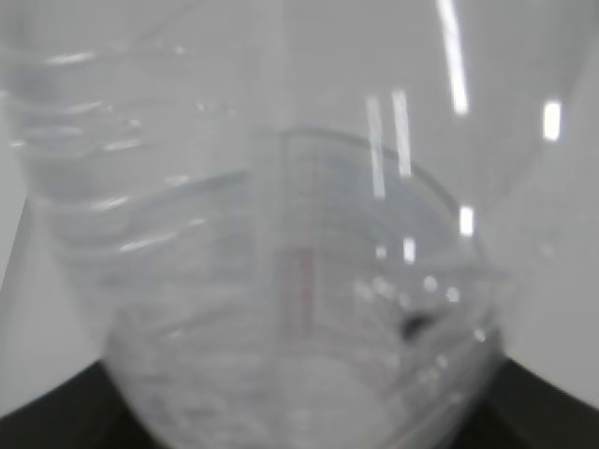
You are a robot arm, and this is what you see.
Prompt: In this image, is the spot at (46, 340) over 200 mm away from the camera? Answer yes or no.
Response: yes

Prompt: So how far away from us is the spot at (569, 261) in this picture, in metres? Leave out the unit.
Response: 0.365

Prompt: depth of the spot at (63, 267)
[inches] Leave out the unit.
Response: 18.1

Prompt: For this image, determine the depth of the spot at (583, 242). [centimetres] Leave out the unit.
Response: 36.9

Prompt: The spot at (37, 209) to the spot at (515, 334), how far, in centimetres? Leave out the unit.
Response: 46.1

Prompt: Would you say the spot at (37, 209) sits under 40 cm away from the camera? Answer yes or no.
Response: no

